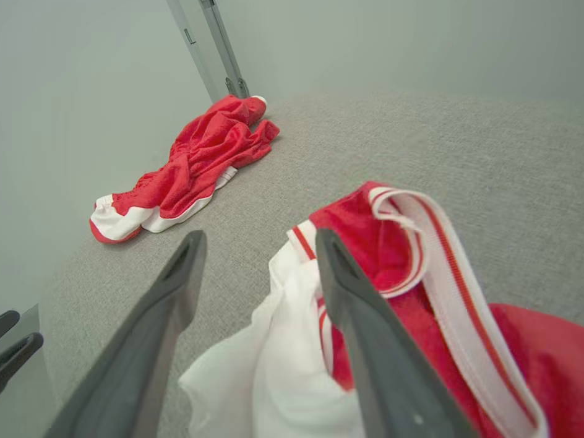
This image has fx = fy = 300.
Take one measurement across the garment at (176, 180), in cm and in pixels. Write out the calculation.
Real span ≈ 27.3 cm
Edge pixels: (103, 242), (265, 106)
Span in pixels = √((265 − 103)² + (242 − 106)²) = 212 px
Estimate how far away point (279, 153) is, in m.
0.342
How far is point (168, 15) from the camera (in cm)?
73.0
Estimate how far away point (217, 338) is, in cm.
20.3
